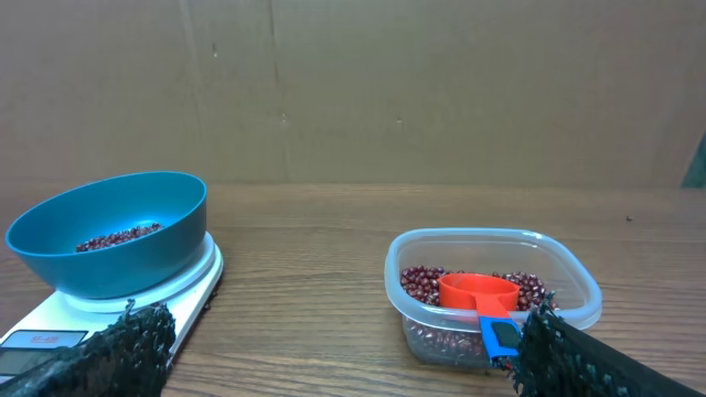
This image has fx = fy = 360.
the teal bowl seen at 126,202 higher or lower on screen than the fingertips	Higher
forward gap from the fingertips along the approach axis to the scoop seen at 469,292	14.8 cm
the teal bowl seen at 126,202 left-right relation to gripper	Left
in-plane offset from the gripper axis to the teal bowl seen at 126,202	26.3 cm to the left, 10.7 cm down
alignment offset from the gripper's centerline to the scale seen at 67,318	26.0 cm to the left, 16.5 cm down
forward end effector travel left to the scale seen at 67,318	17.6 cm
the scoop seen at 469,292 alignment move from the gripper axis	9.1 cm to the right, 11.0 cm down
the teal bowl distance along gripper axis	30.1 cm
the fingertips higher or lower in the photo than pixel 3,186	Lower
